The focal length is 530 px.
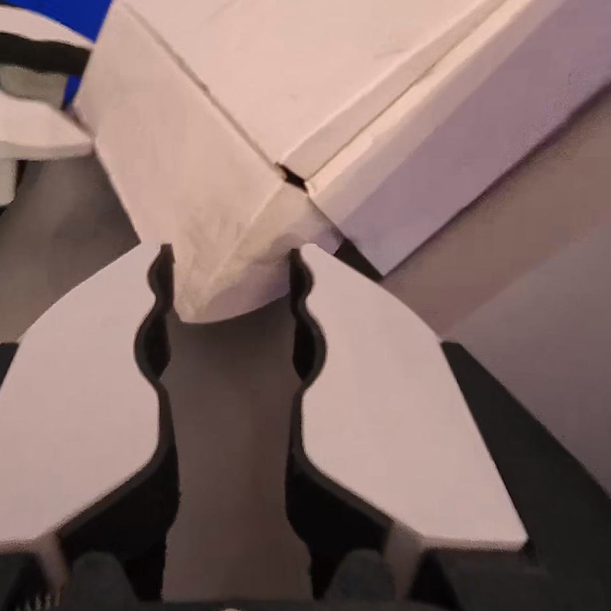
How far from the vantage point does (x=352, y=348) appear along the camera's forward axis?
0.10 metres

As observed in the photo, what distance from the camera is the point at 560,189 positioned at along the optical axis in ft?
0.54

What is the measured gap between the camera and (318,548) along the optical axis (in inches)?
3.07

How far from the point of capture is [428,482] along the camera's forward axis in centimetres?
7.4

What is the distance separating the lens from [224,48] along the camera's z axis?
155mm

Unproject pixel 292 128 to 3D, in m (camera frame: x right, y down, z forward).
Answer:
(-0.004, -0.045, 0.130)

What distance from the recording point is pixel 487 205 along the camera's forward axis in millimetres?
173

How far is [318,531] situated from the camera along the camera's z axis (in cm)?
7.6

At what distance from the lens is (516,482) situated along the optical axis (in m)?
0.08

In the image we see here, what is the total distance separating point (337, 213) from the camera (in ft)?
0.45
